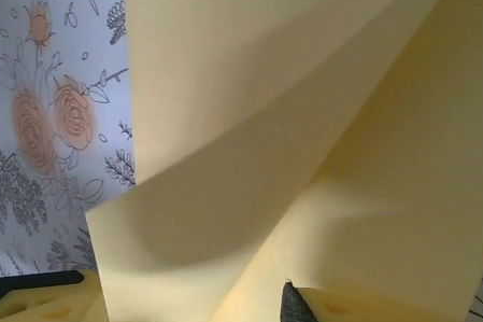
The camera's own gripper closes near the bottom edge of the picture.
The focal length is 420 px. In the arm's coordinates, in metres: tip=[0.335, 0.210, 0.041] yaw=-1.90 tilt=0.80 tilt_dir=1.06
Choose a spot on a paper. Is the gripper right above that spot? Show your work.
Paper: at (175, 240)
Spot straight below the gripper: (270, 258)
Offset right in the picture ≈ -0.018 m
Offset up in the picture ≈ 0.007 m
Picture right, in the arm's axes = (cos(yaw), sin(yaw)) = (cos(-1.90), sin(-1.90)) = (-0.323, -0.946)
Picture up, in the arm's axes = (-sin(yaw), cos(yaw)) = (0.946, -0.323)
Move = offset right × picture right + offset up × picture up = -0.018 × (-0.323, -0.946) + 0.007 × (0.946, -0.323) = (0.012, 0.015) m
Goal = tip + move = (0.335, 0.210) + (0.012, 0.015) = (0.347, 0.225) m
Distance to move = √(0.012² + 0.015²) = 0.019 m
Lined up (within 0.02 m)? 0.019 < 0.02, so yes
